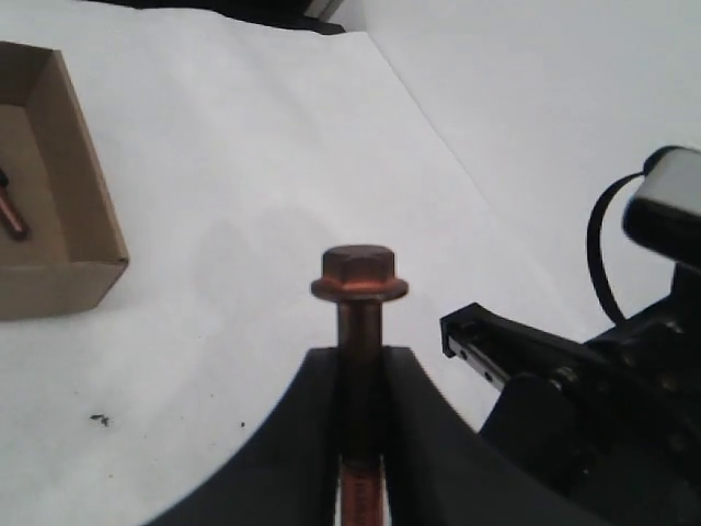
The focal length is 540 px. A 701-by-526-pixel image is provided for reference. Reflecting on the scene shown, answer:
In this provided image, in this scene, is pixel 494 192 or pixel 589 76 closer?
pixel 589 76

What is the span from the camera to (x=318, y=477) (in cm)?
7.2

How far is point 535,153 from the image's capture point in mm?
671

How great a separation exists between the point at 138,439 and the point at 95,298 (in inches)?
2.95

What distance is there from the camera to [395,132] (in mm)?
669

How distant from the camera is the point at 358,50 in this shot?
2.373 feet

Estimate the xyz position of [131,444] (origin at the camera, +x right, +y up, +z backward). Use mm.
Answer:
(-108, -101, -270)

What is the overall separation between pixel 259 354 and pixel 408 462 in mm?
284

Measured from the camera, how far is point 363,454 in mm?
104

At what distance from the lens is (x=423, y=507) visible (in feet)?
0.206

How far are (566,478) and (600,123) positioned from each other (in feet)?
1.792

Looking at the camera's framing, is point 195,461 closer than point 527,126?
Yes

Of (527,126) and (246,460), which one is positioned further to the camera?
(527,126)

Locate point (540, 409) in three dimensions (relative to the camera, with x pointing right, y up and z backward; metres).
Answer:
(0.060, -0.053, -0.171)

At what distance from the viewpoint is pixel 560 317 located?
668 millimetres

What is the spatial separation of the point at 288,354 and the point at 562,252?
0.445m

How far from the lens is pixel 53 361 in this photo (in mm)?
268

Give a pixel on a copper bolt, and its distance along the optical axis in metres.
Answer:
[359,287], 0.102 metres
